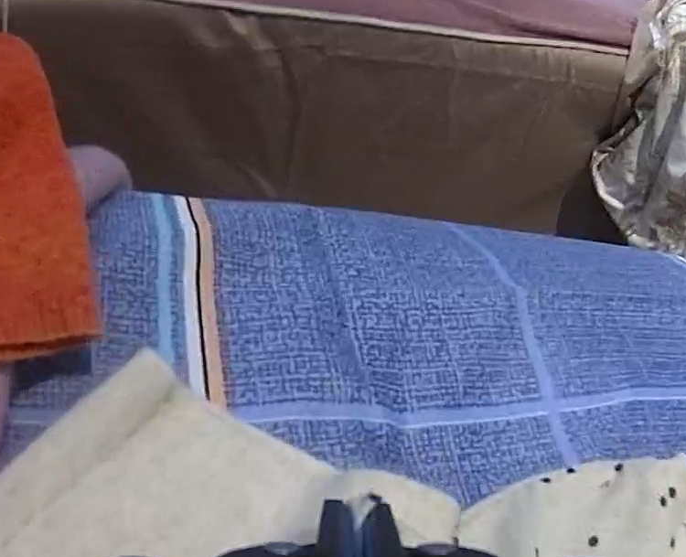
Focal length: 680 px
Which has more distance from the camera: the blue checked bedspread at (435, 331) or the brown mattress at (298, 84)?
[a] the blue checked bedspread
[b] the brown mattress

b

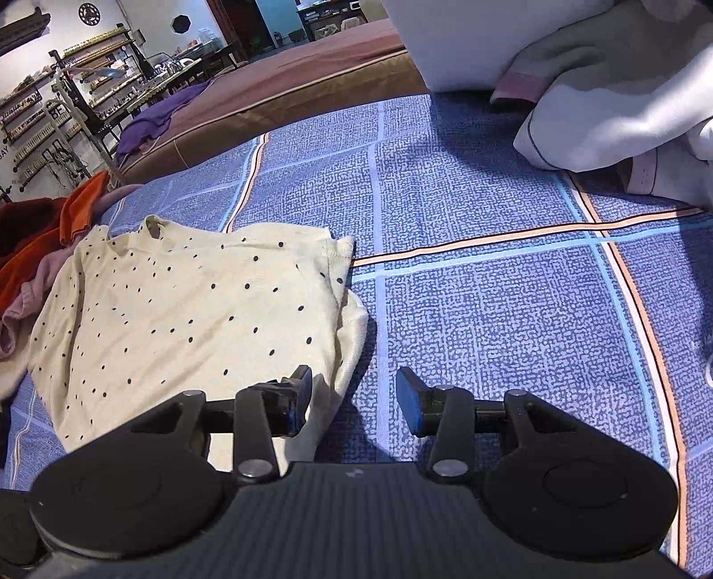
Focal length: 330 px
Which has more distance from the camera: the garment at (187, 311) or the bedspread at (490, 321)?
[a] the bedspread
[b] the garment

b

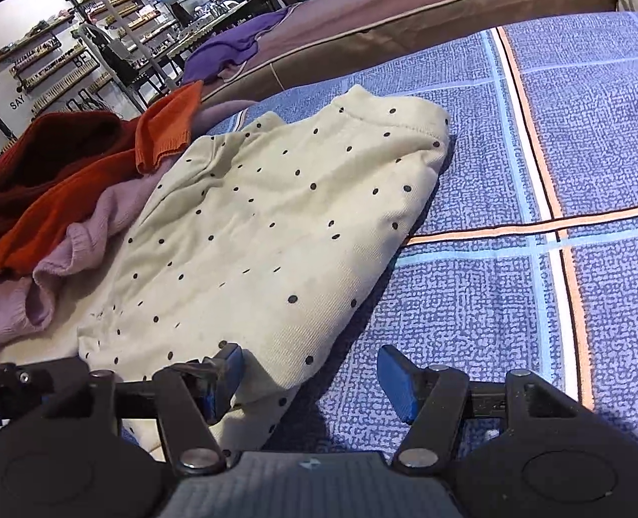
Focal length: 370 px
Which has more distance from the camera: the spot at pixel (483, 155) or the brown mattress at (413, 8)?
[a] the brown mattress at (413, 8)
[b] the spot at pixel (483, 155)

a

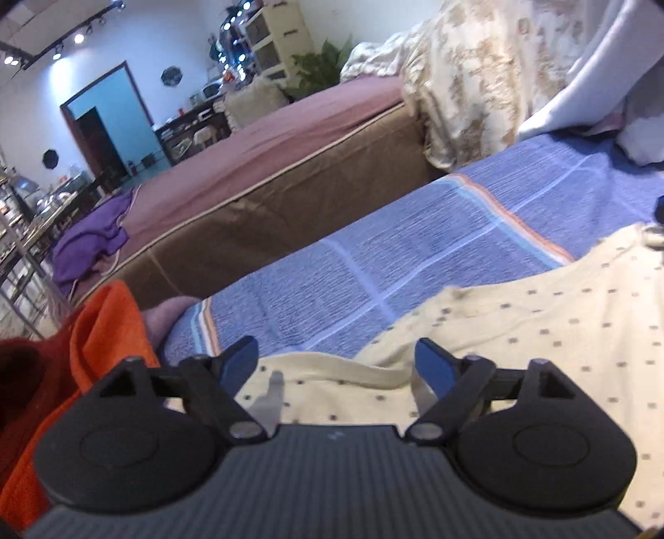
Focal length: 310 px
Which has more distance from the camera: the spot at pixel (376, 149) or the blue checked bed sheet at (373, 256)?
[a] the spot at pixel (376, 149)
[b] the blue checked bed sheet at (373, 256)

a

